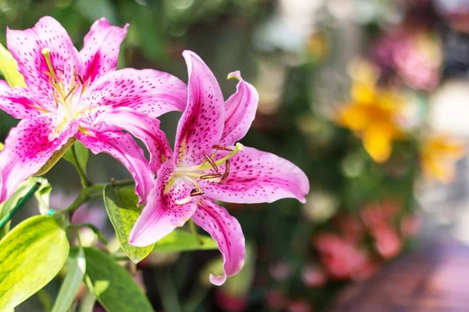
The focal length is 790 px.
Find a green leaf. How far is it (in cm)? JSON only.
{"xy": [125, 218], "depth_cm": 63.1}
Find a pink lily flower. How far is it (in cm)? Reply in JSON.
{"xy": [215, 169], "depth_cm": 64.3}
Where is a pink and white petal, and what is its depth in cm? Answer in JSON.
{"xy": [200, 114], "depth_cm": 64.2}
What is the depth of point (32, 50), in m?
0.647
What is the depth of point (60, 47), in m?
0.651
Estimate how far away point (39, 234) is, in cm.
65.4
